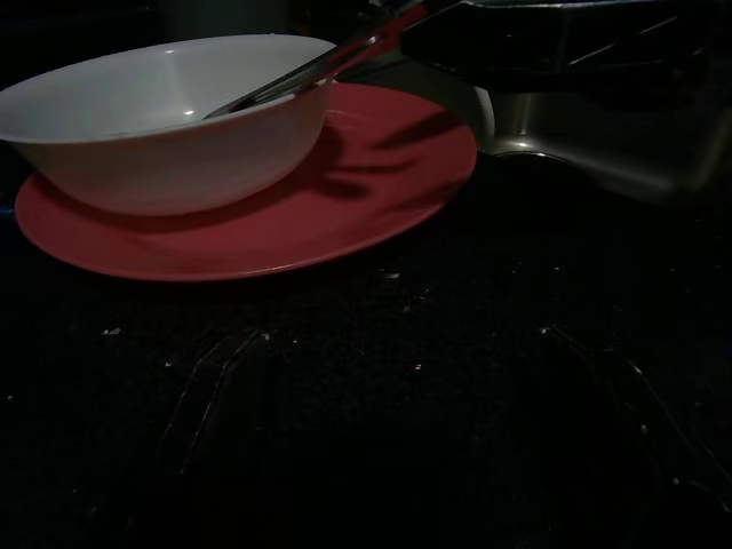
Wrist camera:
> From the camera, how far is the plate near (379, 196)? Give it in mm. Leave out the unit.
215
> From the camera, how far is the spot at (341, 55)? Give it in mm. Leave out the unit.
152
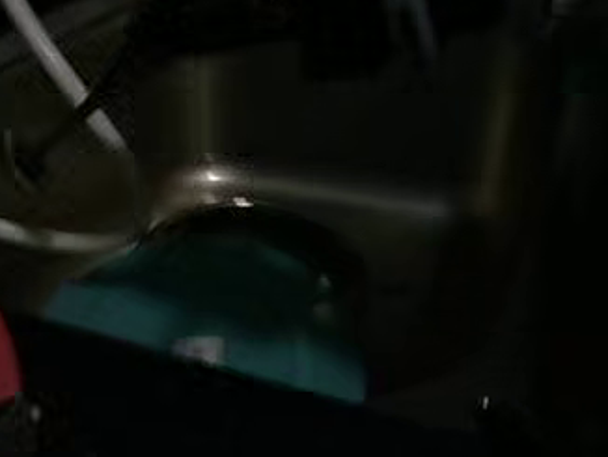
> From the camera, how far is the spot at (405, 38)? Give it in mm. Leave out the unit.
235
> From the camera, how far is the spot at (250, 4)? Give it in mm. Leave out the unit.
245
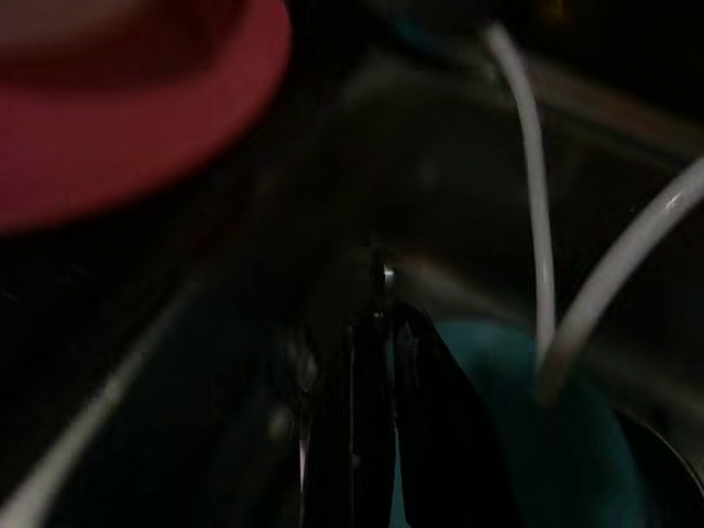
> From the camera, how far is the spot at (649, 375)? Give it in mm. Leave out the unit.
342
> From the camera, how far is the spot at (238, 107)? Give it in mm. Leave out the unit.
174
